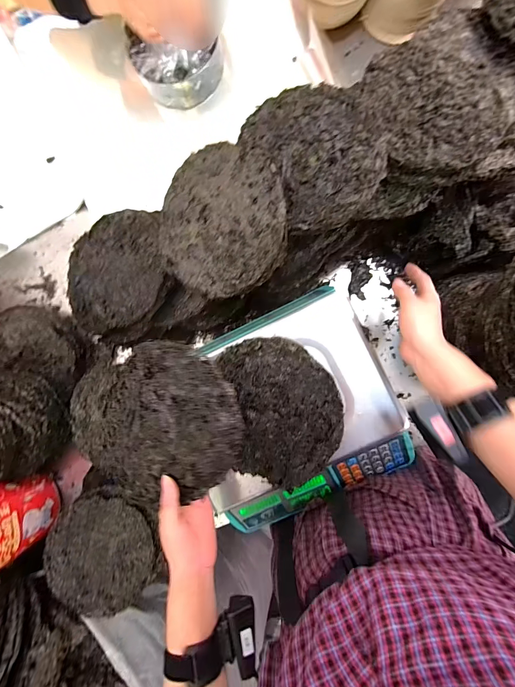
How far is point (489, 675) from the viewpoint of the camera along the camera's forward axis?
18.2 centimetres

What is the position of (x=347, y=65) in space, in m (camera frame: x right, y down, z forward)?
(0.186, -0.575, 0.628)

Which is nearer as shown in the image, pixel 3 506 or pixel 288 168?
pixel 288 168

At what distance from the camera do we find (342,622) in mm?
259

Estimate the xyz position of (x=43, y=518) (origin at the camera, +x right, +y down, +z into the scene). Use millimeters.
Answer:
(-438, 358, 620)

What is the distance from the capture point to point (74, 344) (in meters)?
0.63

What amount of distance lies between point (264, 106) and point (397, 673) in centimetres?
60.2

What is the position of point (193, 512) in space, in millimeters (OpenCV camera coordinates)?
(-79, 208, 375)

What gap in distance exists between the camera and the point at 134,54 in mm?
590

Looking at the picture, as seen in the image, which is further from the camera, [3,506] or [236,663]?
[3,506]

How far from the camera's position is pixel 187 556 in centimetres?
35.1

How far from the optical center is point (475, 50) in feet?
1.51

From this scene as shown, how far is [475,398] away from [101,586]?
68.0cm

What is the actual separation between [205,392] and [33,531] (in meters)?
0.55

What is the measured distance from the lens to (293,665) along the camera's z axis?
0.26 m

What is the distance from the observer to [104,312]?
545mm

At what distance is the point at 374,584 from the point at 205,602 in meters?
0.20

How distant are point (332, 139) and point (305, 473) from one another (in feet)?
1.51

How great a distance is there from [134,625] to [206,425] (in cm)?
46.5

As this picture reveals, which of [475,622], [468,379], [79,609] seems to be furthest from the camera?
[79,609]

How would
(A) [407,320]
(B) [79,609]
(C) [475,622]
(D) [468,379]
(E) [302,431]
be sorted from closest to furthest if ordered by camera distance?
1. (C) [475,622]
2. (D) [468,379]
3. (A) [407,320]
4. (E) [302,431]
5. (B) [79,609]

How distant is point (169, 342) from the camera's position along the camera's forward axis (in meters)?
0.36

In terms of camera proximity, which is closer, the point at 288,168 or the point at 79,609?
the point at 288,168
